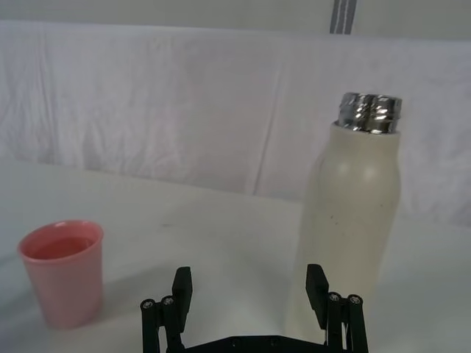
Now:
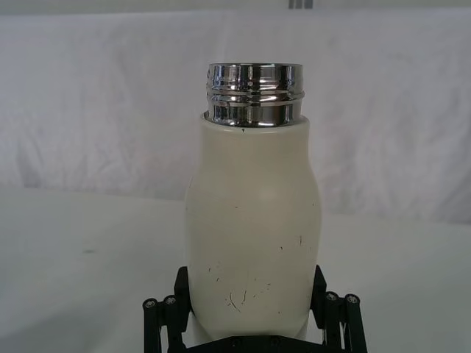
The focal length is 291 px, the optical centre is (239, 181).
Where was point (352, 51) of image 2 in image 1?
[391, 74]
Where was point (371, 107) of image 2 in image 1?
[403, 122]
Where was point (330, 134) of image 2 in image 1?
hidden
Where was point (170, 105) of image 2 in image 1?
[227, 108]
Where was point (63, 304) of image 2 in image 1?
[157, 261]
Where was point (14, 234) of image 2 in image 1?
[96, 207]
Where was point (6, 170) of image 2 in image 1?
[72, 154]
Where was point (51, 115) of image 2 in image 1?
[119, 109]
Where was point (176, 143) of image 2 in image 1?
[228, 141]
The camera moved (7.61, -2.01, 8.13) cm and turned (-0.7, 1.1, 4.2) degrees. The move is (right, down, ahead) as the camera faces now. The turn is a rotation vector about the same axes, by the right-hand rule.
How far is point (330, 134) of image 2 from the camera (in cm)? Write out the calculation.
In image 1: hidden, so can't triangulate
Estimated depth ≈ 48.6 cm
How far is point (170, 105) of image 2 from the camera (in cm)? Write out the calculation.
In image 1: (227, 108)
Lens distortion: small
With the camera's turn undone = (227, 108) rotated by (0.7, -1.1, -4.2) degrees = (216, 105)
Parallax in x = 216 - 170 = 46 px
Pixels from centre = 216 - 239 = -23 px
Depth = (focal length × move right - pixels from centre × move ahead) / parallax = (291 × 7.61 - (-23) × 8.13) / 46 = (2214.51 - (-186.99)) / 46 = 2401.5 / 46 = 52.2 cm
